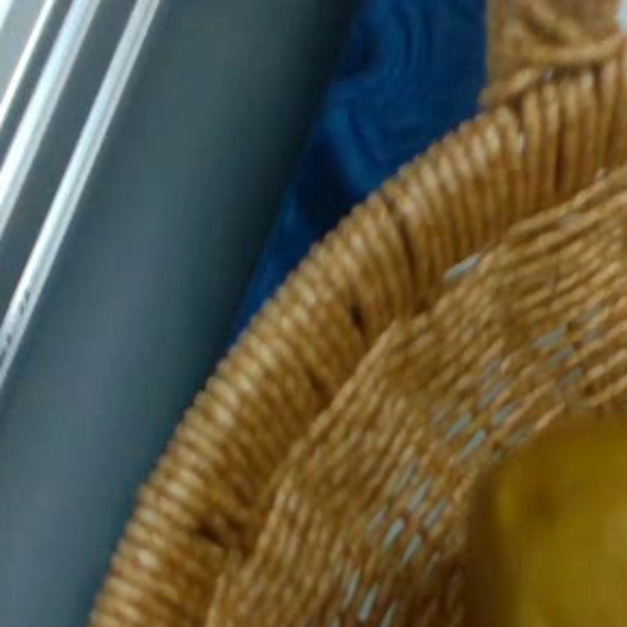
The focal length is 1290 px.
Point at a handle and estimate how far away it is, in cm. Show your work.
Pixel: (555, 11)
Opposite edges: (488, 34), (619, 34)
Size in the image = 619 - 488 = 131 px
Physical size ~ 2.1 cm
Depth = focal length * physical size / size in the image = 1290 * 2.1 / 131 = 20.7 cm
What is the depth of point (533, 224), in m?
0.221
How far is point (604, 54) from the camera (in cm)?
20.5
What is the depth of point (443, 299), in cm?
22.1
